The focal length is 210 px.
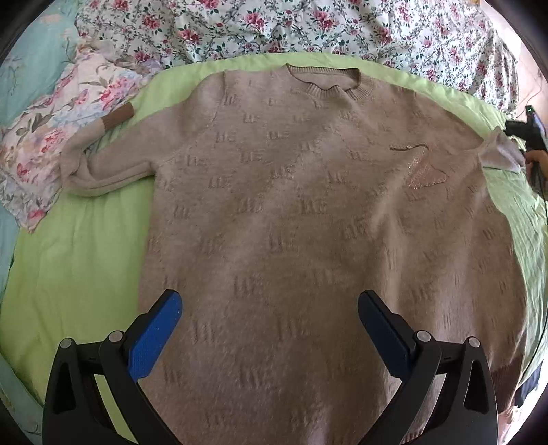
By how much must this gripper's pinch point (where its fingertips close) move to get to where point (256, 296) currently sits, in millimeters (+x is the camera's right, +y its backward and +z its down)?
(-11, -28, 17)

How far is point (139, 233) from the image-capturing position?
0.192 m

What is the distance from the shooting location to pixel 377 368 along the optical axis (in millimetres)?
120

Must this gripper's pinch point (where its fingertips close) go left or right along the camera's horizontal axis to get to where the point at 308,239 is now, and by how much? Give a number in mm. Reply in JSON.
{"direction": "right", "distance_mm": 32}

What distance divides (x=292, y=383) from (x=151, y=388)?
12.3cm

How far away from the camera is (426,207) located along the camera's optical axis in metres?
0.194

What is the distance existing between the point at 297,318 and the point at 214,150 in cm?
19.8

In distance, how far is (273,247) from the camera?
0.580ft

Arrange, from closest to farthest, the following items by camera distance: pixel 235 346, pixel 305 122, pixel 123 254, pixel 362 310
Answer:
pixel 362 310 < pixel 235 346 < pixel 123 254 < pixel 305 122

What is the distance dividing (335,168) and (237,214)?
0.114 metres

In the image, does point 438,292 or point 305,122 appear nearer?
point 438,292

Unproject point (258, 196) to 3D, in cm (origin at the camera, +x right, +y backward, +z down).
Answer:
(-1.2, -19.8, -3.3)

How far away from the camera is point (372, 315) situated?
0.085m

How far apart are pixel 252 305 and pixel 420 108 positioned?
434 millimetres

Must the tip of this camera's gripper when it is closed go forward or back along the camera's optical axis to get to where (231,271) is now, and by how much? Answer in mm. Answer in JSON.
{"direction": "forward", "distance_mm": 37}

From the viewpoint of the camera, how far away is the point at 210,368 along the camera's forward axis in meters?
0.134

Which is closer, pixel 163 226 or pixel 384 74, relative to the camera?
pixel 163 226

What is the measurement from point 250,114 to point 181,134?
9.8 centimetres

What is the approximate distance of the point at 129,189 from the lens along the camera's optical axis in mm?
217

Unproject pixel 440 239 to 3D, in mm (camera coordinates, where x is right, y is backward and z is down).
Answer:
(183, -174, 9)

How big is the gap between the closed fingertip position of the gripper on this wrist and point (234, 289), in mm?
44

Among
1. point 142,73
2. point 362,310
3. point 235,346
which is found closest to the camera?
point 362,310

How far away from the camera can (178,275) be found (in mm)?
169

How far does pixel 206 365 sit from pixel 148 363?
8.9 cm

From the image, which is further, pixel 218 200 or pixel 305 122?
pixel 305 122

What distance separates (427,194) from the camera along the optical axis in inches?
7.96

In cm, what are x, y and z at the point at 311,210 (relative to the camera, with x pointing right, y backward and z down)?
(3.7, -19.1, -1.9)
